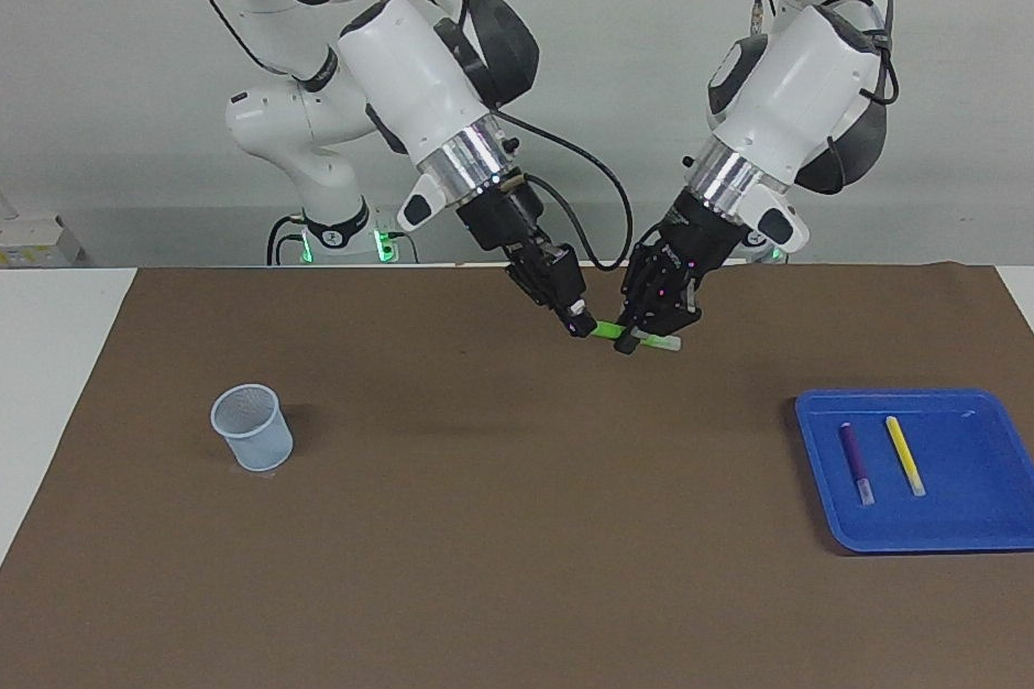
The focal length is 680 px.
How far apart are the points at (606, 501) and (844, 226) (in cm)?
148.0
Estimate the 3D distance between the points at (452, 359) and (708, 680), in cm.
61.4
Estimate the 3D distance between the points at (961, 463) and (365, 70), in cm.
97.1
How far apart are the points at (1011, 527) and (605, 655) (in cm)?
60.9
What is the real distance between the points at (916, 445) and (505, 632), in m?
0.675
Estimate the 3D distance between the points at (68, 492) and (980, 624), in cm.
125.8
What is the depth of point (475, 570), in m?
0.906
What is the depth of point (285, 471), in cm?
98.9
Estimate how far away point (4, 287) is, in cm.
118.3
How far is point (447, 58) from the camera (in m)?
0.590
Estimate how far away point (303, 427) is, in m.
1.031
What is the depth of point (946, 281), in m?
1.243
